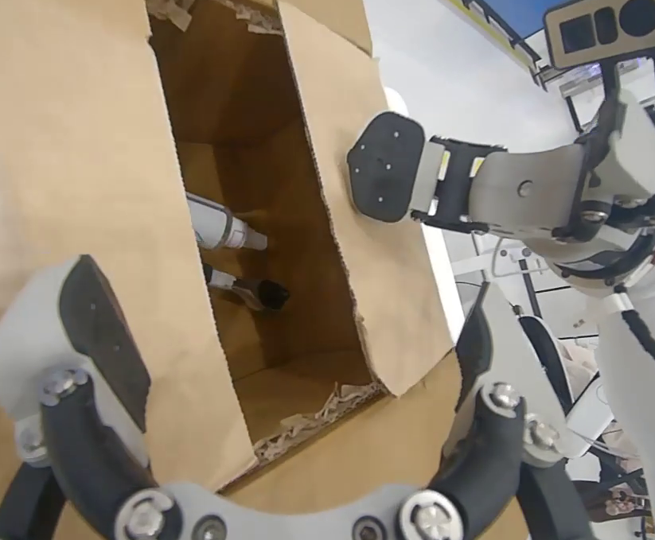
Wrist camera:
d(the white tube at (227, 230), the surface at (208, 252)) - 1.3 in
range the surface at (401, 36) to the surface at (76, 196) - 111.3 in
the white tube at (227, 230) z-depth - 12.0 in
